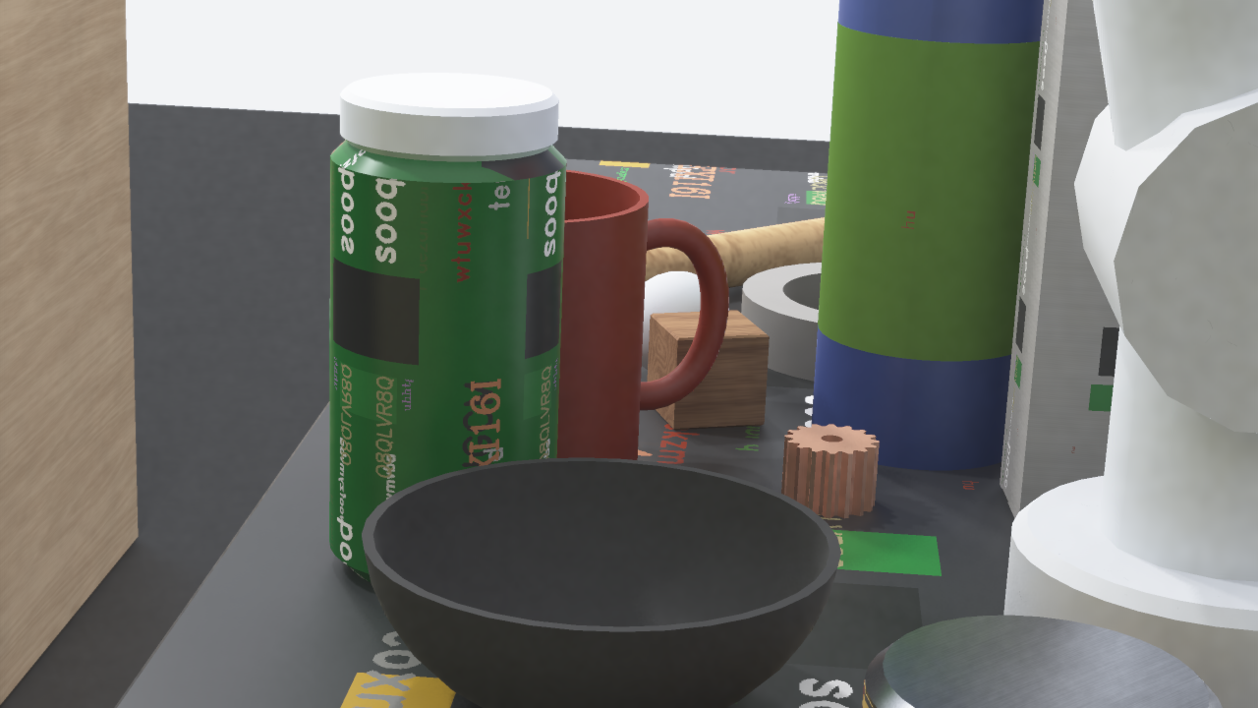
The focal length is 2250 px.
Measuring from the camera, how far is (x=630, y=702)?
1.786 feet

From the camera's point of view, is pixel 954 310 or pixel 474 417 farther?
pixel 954 310

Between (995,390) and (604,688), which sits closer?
(604,688)

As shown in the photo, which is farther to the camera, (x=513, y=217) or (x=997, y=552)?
(x=997, y=552)

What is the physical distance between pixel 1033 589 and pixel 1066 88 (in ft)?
0.545

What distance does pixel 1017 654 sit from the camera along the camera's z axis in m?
0.550

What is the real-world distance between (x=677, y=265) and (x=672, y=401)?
20.7 cm

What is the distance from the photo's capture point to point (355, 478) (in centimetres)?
65.5

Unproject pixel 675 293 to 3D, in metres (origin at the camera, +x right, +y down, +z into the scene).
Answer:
(0.018, -0.023, 0.860)

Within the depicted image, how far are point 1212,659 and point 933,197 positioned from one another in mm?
225

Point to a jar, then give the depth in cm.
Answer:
(440, 285), 62.9 cm

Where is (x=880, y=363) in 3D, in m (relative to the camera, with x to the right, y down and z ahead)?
(0.087, 0.003, 0.782)

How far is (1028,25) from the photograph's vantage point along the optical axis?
0.751 metres

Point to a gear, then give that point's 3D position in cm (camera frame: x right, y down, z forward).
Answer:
[830,469], at (6.6, 3.8, 73.2)

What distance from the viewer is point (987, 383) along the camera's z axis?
78.4 centimetres

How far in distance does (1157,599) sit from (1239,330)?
0.075 meters

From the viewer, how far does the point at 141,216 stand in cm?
427.0

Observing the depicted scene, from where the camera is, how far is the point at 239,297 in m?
3.742

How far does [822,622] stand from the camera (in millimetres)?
653
